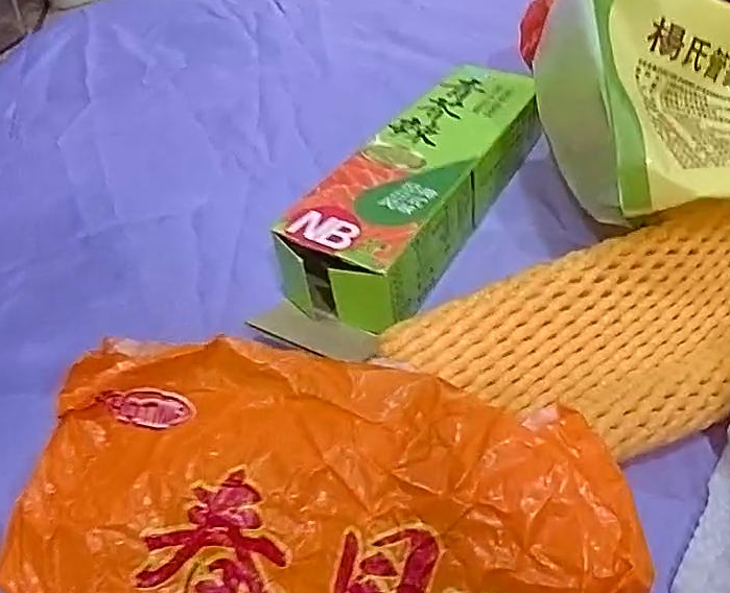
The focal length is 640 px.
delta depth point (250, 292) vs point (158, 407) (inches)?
about 2.9 in
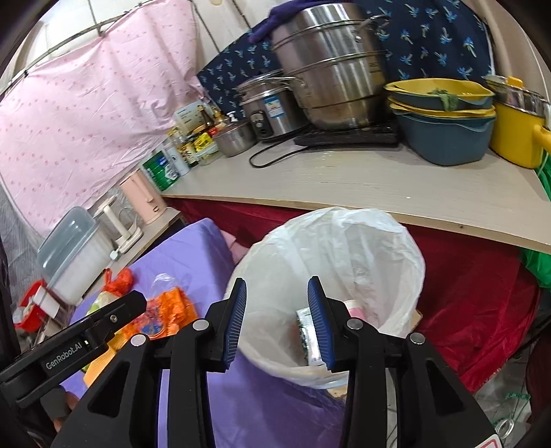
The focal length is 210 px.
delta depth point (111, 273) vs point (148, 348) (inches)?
about 14.5 in
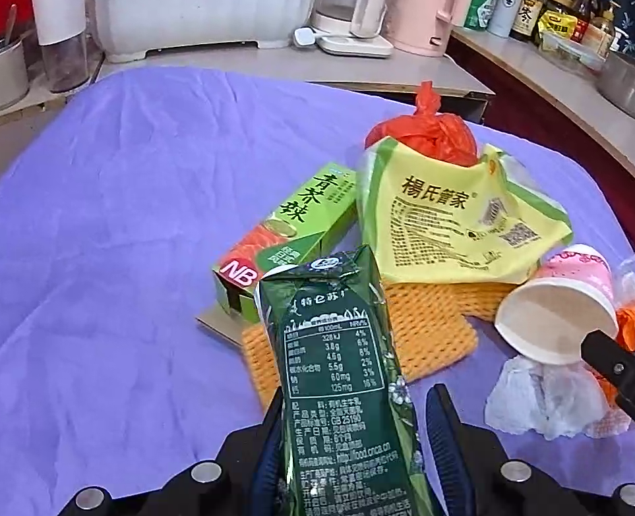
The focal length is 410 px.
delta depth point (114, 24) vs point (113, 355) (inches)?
about 11.5 in
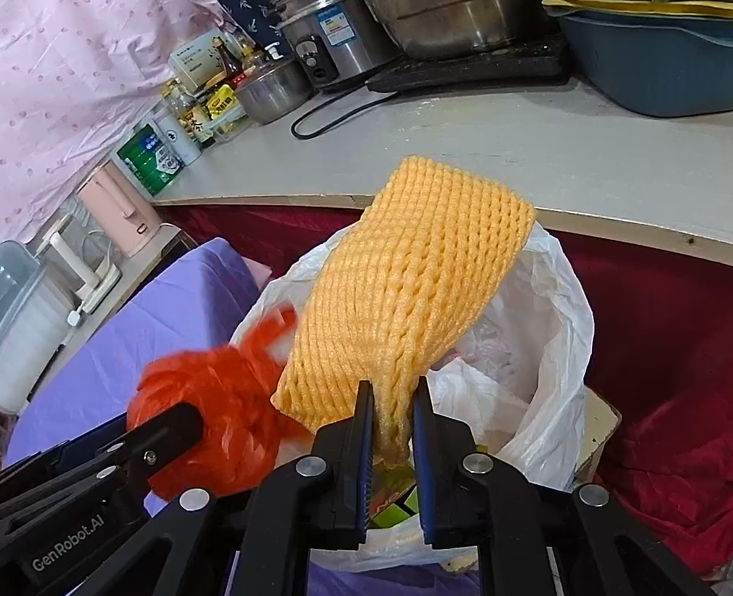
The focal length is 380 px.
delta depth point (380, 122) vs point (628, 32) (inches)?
about 10.8 in
